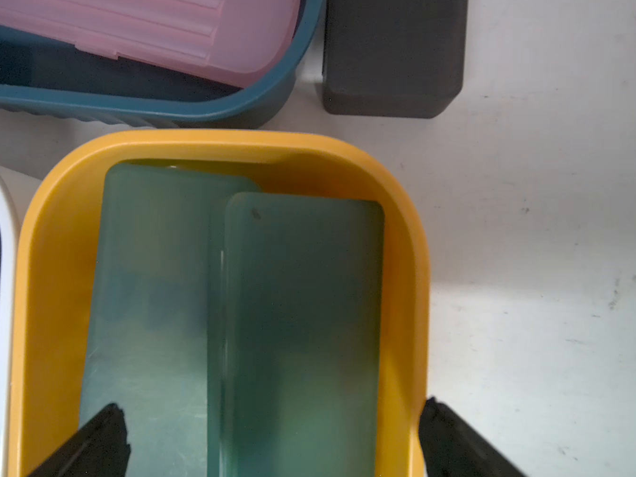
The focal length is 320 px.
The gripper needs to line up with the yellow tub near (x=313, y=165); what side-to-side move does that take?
Right: 1.6 cm.
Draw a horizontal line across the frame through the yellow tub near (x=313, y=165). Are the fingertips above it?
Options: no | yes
no
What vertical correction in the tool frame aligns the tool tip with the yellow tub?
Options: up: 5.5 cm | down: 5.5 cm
up: 5.5 cm
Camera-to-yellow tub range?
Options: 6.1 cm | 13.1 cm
13.1 cm
